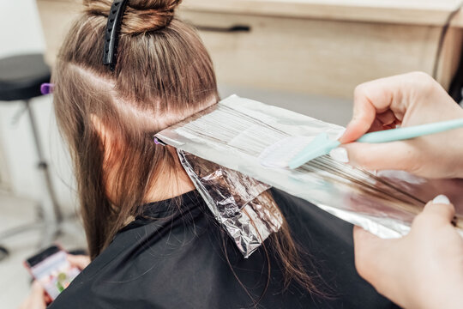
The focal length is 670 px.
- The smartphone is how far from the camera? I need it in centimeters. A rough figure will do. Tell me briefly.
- Somewhere near 150 centimeters.
